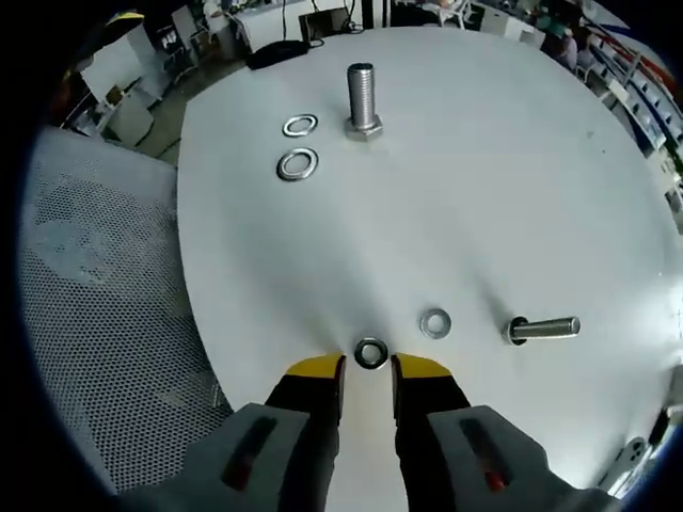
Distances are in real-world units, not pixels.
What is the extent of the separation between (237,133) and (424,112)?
197mm

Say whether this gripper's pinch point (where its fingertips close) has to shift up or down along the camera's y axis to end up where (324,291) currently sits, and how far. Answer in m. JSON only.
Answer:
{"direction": "up", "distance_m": 0.033}

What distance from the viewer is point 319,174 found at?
164mm

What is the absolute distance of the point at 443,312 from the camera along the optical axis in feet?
0.419

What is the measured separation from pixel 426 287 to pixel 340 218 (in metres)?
0.072

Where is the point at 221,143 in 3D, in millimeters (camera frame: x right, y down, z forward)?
(-151, -124, 193)

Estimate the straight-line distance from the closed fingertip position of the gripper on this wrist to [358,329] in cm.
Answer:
1.7

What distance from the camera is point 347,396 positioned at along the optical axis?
116mm

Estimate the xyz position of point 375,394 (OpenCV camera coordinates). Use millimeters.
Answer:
(10, 81, 115)

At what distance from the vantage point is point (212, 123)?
211 millimetres

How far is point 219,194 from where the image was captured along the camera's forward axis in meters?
0.168

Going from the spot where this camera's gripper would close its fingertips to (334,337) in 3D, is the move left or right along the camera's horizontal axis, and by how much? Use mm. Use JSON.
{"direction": "left", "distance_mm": 25}

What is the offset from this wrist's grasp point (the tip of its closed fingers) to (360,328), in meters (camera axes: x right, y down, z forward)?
(-0.010, -0.013, 0.001)

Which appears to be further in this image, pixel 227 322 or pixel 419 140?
pixel 419 140

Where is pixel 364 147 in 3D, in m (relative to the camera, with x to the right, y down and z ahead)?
(0.005, -0.089, 0.170)

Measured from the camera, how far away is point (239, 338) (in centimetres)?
13.0

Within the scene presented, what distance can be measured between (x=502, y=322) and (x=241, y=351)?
17.3cm

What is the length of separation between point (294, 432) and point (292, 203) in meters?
0.145

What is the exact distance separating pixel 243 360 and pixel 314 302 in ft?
0.213

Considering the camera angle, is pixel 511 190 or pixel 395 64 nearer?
pixel 511 190

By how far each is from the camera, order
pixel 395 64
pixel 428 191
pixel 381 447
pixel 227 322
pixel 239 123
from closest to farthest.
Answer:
pixel 381 447, pixel 227 322, pixel 428 191, pixel 239 123, pixel 395 64

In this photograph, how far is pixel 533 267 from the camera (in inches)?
5.19

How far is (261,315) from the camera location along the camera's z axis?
0.439 ft

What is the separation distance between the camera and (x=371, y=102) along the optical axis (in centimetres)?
14.2

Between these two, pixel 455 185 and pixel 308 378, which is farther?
pixel 455 185

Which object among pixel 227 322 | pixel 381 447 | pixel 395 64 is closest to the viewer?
pixel 381 447

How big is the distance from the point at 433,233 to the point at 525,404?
14.7 centimetres
